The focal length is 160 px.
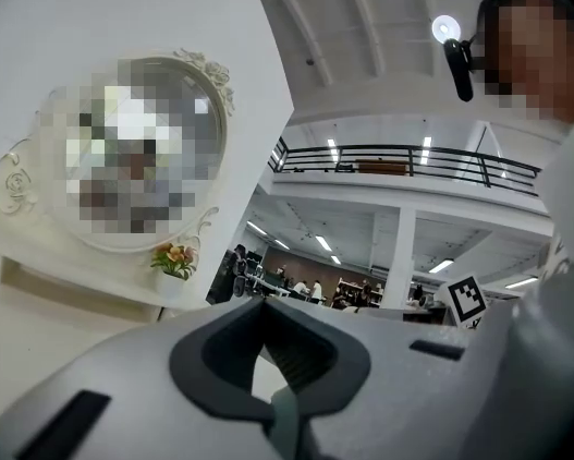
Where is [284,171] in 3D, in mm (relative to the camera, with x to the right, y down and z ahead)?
(-32, -1318, 3546)

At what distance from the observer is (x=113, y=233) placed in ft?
0.94

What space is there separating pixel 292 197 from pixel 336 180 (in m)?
0.87

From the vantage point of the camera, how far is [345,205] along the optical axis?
2.64 m

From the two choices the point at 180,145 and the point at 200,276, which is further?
the point at 200,276

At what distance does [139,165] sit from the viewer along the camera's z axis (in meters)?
0.32

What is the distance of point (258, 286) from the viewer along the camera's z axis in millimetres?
5687

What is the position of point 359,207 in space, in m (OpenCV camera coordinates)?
(1.171, -0.343, 2.527)

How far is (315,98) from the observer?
3.63m

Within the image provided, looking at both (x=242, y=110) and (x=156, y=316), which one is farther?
(x=242, y=110)

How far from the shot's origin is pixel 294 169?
344.2 cm

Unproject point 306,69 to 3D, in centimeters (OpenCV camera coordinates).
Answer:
(65.0, -405.6, 307.9)

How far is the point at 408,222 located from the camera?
6.456 ft

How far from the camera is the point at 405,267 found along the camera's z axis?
1829 millimetres

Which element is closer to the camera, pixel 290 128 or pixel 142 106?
pixel 142 106

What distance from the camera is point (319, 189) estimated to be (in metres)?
2.75

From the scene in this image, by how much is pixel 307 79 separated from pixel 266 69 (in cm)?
425.5

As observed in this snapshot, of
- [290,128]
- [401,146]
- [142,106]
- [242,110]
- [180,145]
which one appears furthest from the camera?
[290,128]

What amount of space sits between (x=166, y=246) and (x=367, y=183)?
2619mm

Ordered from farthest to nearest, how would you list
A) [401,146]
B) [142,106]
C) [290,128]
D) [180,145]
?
[290,128], [401,146], [180,145], [142,106]

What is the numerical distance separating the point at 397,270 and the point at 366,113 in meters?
3.34

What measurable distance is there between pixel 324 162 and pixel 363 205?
1223 mm

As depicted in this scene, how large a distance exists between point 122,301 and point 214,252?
0.38m
